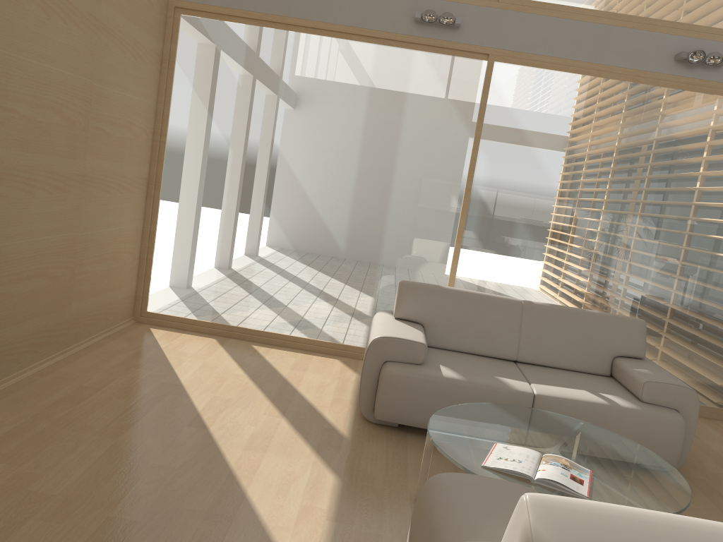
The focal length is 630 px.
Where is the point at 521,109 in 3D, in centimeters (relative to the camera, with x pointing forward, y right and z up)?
(504, 129, 130)

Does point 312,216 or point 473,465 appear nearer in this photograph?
point 473,465

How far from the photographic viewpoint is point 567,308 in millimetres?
4431

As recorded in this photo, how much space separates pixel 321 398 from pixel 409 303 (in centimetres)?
89

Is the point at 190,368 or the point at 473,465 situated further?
the point at 190,368

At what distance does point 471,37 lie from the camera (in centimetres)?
499

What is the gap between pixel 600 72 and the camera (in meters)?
4.97

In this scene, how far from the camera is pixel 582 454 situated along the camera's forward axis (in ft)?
9.76

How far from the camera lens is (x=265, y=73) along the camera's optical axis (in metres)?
5.13

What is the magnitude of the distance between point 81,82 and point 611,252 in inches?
163

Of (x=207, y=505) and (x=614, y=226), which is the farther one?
(x=614, y=226)

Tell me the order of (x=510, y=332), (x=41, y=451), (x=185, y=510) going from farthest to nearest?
(x=510, y=332), (x=41, y=451), (x=185, y=510)

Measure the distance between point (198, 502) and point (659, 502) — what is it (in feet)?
6.37

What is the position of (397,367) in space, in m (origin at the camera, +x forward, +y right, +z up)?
(3.81, 0.22, -0.59)

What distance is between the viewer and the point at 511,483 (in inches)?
81.6

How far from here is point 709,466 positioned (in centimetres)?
415

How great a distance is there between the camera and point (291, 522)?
2678 mm

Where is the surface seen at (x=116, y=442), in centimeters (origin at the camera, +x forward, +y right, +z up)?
(315, -123, -86)

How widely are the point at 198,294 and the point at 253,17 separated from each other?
7.68ft

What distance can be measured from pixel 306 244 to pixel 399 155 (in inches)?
42.3

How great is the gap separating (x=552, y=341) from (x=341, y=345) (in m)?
1.83

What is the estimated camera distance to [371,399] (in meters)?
3.93

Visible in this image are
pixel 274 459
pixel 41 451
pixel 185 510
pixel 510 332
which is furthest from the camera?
pixel 510 332
